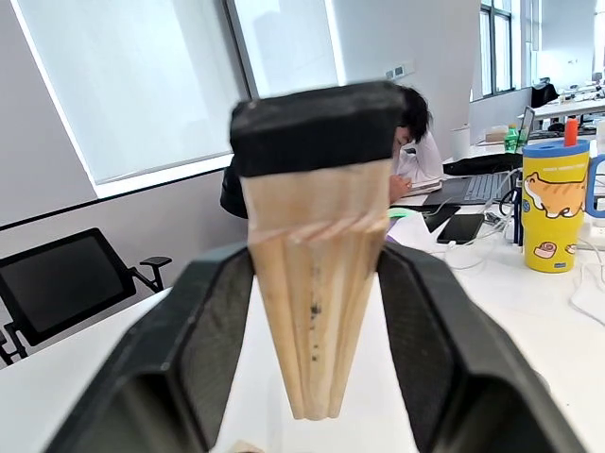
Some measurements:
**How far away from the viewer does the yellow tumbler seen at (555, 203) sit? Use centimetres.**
44.4

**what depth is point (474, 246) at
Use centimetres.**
63.7

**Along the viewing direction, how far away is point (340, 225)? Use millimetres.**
86

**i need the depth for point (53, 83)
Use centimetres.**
138.6

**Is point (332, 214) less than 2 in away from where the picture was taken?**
No.

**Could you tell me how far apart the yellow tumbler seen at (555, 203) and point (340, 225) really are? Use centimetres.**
51.8

